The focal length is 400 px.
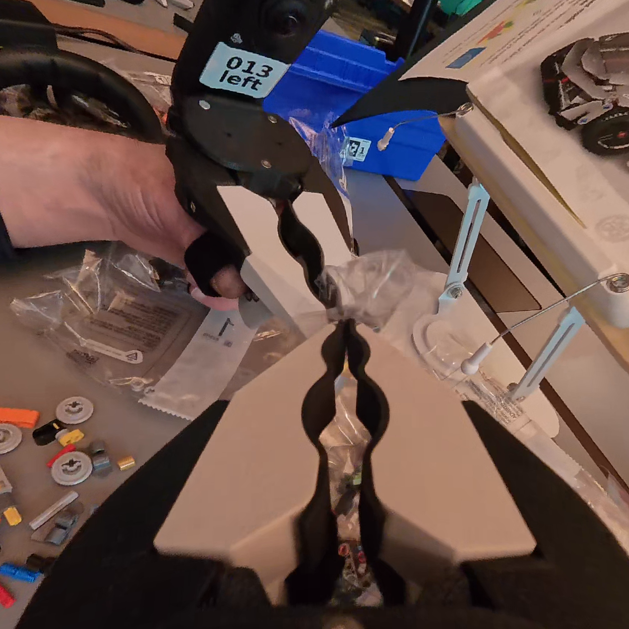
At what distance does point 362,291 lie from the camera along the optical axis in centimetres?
16.2

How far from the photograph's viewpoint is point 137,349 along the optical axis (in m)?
0.29

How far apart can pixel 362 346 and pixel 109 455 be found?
196 millimetres

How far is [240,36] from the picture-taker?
202 mm

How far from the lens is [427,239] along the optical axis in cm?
54.0

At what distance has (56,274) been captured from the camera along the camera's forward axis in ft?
0.98

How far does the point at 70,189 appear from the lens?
0.872 feet

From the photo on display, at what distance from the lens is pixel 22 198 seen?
26.5 cm

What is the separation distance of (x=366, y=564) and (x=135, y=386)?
180mm

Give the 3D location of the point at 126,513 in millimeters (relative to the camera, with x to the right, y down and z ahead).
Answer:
(-32, 35, 68)

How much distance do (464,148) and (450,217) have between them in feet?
0.97

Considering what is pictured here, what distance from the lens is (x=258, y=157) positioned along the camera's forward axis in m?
0.23

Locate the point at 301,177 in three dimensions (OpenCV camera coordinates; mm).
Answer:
(-5, -75, 242)

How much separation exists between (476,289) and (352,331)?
421mm

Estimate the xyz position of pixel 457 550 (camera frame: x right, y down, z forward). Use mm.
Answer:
(23, 38, 58)

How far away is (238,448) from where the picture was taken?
80 millimetres

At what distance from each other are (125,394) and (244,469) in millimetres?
224
